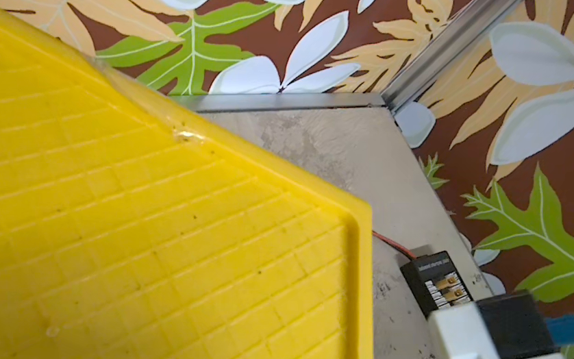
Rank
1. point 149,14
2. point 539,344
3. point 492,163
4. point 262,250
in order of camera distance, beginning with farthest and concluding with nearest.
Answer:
1. point 492,163
2. point 149,14
3. point 539,344
4. point 262,250

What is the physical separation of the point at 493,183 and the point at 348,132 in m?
0.216

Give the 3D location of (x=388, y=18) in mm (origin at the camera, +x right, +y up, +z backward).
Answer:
(109, 174, -636)

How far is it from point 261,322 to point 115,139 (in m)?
0.073

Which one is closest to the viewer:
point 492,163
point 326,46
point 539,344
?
point 539,344

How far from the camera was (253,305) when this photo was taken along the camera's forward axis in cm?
14.6

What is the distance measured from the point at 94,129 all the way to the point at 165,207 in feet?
0.109

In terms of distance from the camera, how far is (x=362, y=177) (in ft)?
2.030

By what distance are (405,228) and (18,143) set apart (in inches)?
21.11

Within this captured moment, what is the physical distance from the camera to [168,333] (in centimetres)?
12.3

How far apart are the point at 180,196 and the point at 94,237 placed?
3.4cm

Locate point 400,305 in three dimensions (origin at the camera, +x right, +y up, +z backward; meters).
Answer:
(0.116, -0.131, -0.532)

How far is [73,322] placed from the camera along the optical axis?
0.356 ft

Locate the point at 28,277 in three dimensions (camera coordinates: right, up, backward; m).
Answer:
(-0.067, -0.023, -0.107)

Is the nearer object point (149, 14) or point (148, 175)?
point (148, 175)

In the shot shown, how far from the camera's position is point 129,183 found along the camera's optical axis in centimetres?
14.1

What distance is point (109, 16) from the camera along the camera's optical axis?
1.315 ft

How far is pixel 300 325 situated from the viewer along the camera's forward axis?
153 mm

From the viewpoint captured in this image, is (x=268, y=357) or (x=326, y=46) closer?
(x=268, y=357)

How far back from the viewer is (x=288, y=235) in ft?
0.561

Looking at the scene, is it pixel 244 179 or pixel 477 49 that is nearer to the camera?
pixel 244 179

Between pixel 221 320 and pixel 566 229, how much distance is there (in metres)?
0.630

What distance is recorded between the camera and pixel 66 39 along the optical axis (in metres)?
0.393
